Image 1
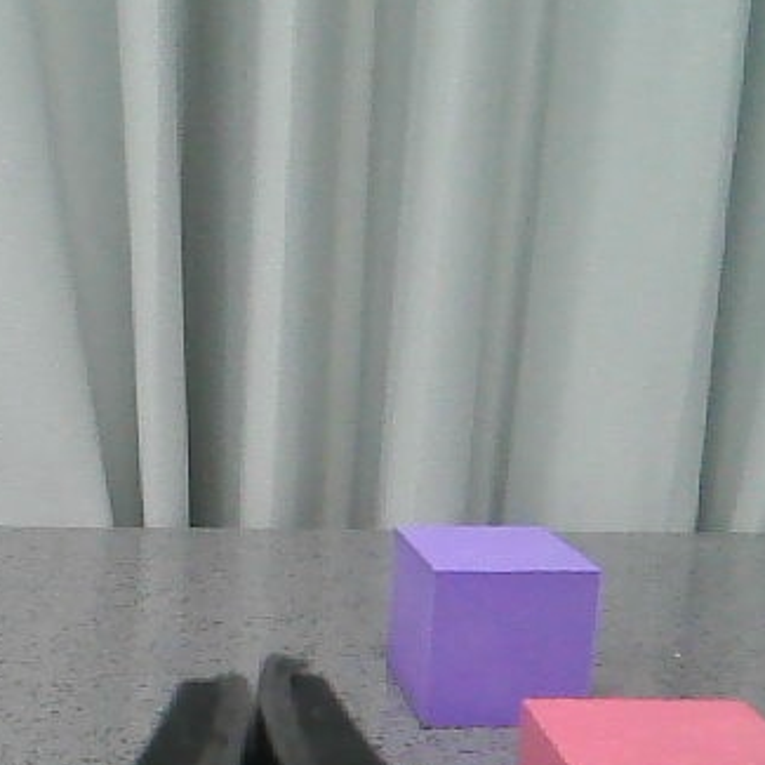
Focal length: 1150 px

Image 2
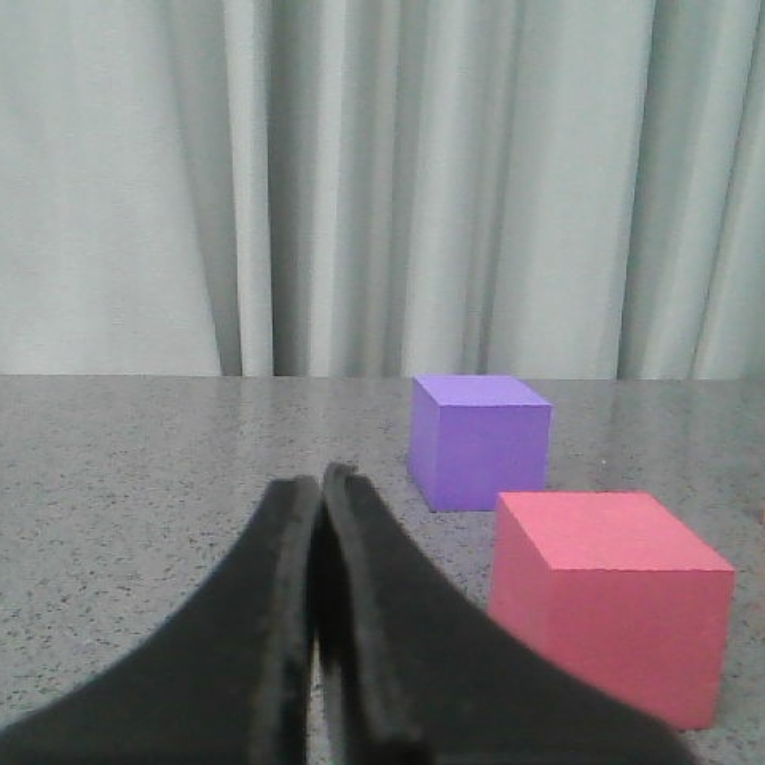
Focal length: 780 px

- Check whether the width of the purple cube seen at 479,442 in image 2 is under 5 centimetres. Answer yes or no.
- no
